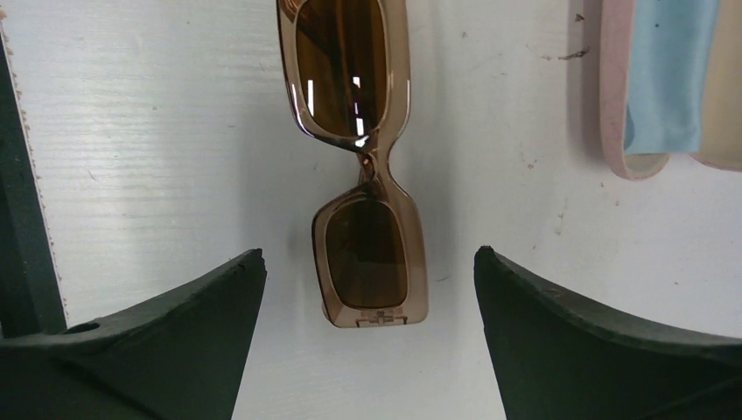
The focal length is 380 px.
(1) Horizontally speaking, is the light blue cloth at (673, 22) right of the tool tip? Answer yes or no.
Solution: yes
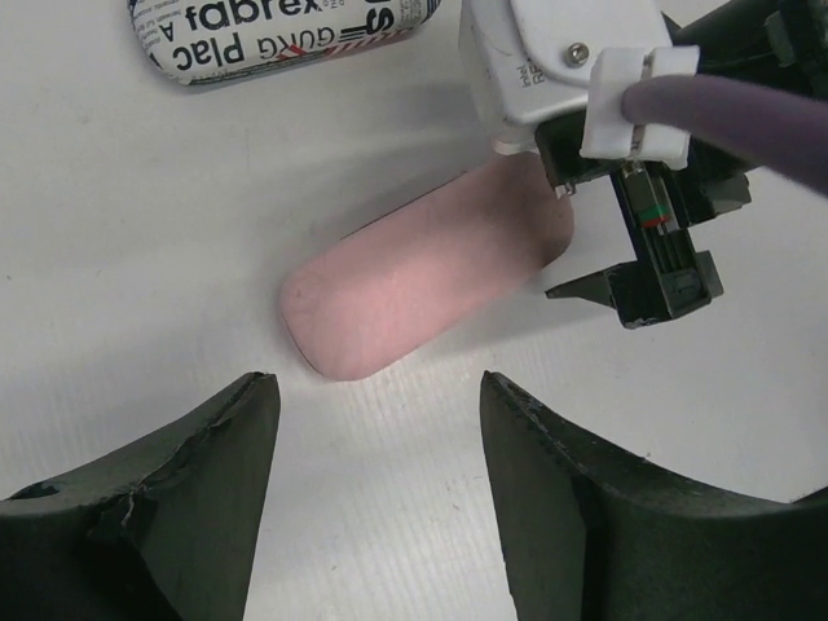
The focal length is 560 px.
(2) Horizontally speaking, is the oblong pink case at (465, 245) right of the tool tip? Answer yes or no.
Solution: yes
